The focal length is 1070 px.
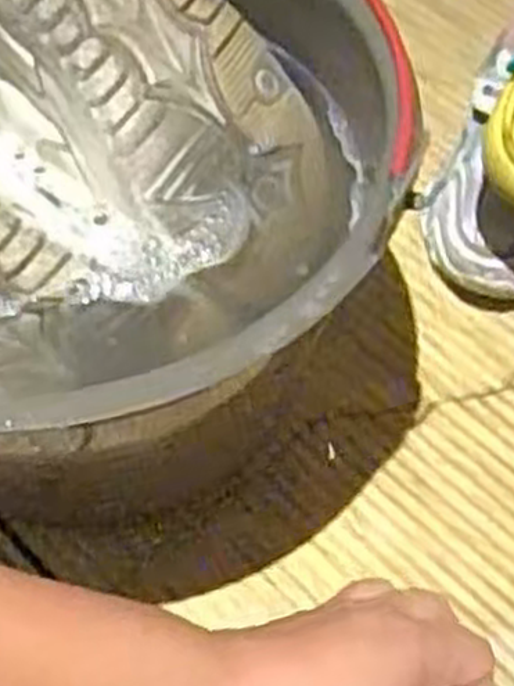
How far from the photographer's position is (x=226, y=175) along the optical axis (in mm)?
438

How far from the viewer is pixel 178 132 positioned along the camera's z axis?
42.7 centimetres

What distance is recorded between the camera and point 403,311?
21.74 inches

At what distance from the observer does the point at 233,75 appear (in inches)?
17.54

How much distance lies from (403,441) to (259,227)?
0.14m

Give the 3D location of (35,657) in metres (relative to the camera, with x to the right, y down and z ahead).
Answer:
(-0.063, 0.089, 0.304)

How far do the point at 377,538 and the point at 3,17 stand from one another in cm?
27.4

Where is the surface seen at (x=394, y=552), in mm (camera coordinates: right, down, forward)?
(63, 95, 486)

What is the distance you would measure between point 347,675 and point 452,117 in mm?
374

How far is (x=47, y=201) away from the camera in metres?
0.44

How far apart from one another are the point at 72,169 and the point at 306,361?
0.522 ft

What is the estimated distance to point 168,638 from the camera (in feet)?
1.09

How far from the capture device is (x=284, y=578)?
0.48 m

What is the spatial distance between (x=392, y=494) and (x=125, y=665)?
0.689ft

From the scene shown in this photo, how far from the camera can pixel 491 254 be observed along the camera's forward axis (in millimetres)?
526

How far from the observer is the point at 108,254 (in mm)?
420

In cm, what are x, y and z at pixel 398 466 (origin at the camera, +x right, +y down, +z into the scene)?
(6.7, 5.9, 50.6)
